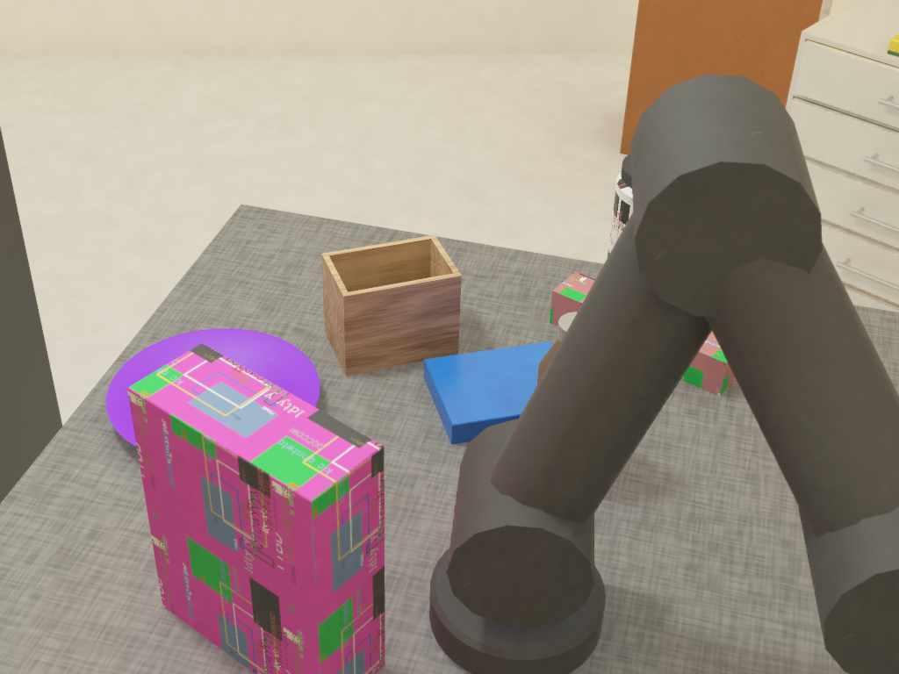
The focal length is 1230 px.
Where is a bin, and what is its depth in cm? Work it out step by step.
Location: (391, 310)
Endpoints: (324, 316), (460, 293)
Size in pixels = √((460 − 324)² + (316 − 293)²) = 138 px
Physical size ≈ 13.1 cm
Depth = focal length × physical size / size in pixels = 1230 × 13.1 / 138 = 116.8 cm
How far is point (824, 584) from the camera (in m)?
0.643
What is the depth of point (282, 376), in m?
1.105
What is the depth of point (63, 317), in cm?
252.4
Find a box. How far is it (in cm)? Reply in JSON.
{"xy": [483, 387], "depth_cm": 108.1}
